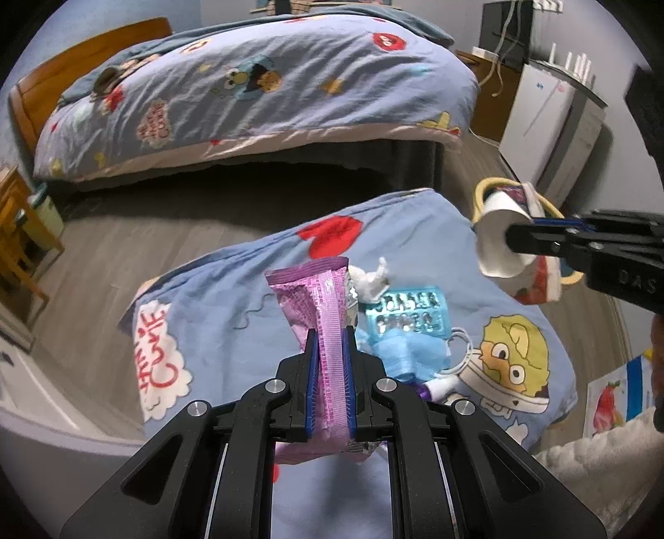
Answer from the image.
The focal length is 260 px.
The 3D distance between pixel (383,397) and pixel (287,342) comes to 8.1 inches.
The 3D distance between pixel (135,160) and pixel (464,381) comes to 39.1 inches.
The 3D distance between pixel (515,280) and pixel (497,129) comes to 60.8 inches.
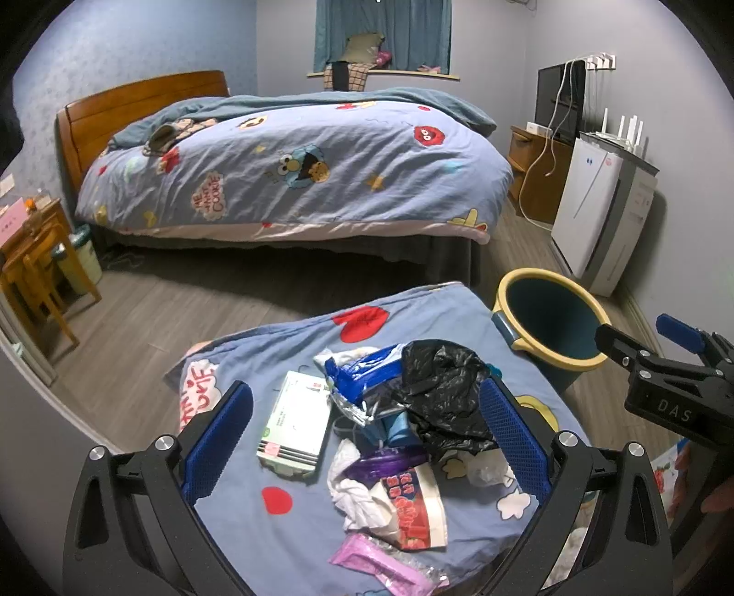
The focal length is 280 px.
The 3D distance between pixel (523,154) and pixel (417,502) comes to 66.6 inches.
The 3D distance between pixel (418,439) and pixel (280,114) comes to 36.1 inches.
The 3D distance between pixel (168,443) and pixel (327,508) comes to 10.2 inches.
